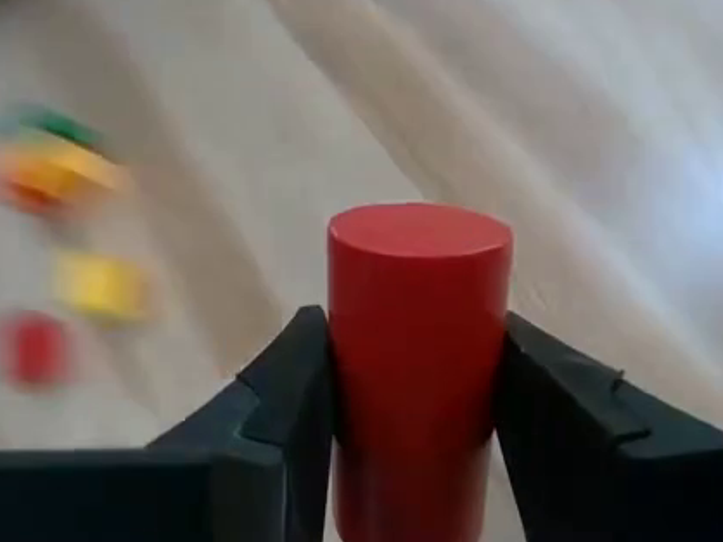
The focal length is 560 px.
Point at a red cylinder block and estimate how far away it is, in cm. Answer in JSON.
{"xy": [417, 253], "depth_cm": 7.8}
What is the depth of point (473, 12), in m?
0.265
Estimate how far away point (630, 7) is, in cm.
23.5
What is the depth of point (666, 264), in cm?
20.9
